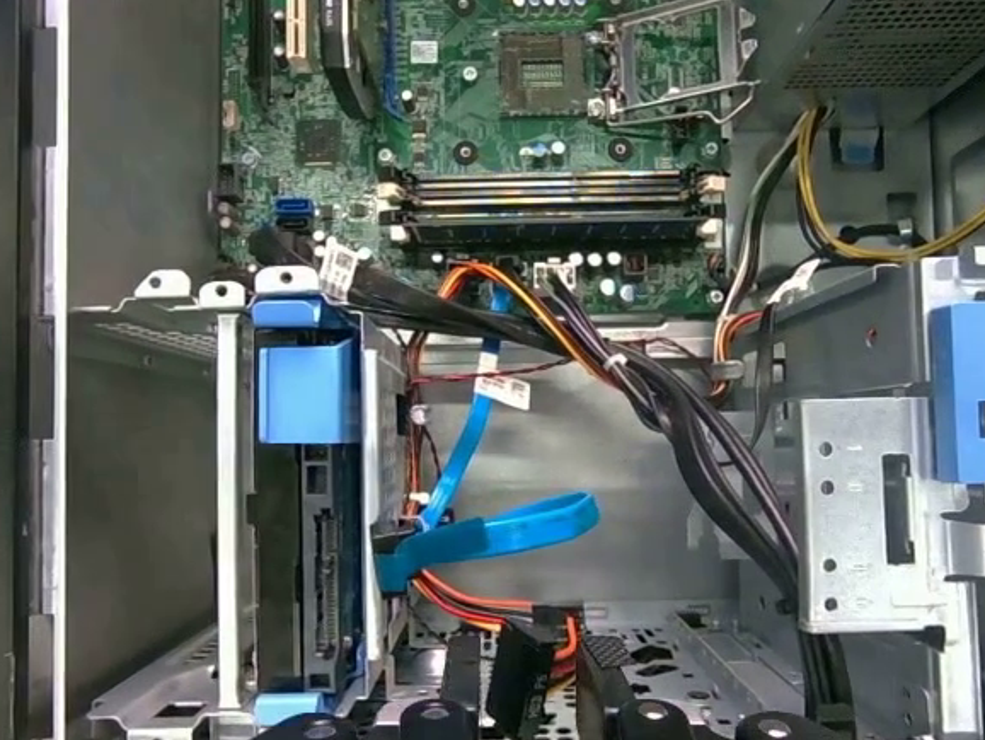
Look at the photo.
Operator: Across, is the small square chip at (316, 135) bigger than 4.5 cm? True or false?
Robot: false
